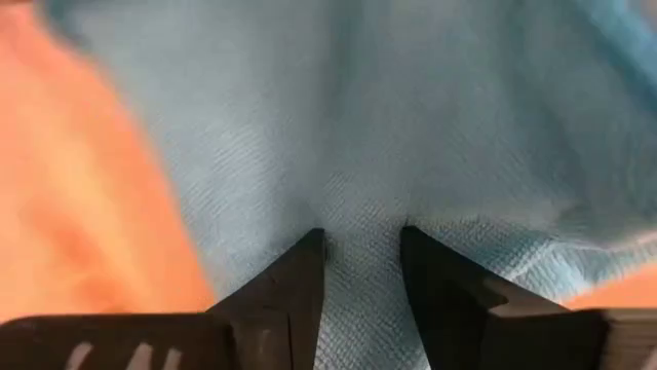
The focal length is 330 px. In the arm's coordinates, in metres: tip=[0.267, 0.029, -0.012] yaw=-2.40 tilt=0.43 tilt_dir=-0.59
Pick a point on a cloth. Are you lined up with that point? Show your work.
Cloth: pixel (359, 117)
Spot straight below the gripper: (364, 242)
Gap right in the image ≈ -0.001 m
Gap up in the image ≈ 0.040 m
Image right, in the arm's axes = (cos(yaw), sin(yaw)) = (cos(-2.40), sin(-2.40)) = (-0.737, -0.675)
Image up, in the arm's axes = (-sin(yaw), cos(yaw)) = (0.675, -0.737)
Move = gap right × image right + gap up × image up = -0.001 × (-0.737, -0.675) + 0.040 × (0.675, -0.737) = (0.028, -0.029) m
New position = tip + move = (0.267, 0.029) + (0.028, -0.029) = (0.295, 0.000) m
Length of the move = √(0.028² + (-0.029)²) = 0.040 m
Lined up (within 0.02 m)? 0.040 ≥ 0.02, so no
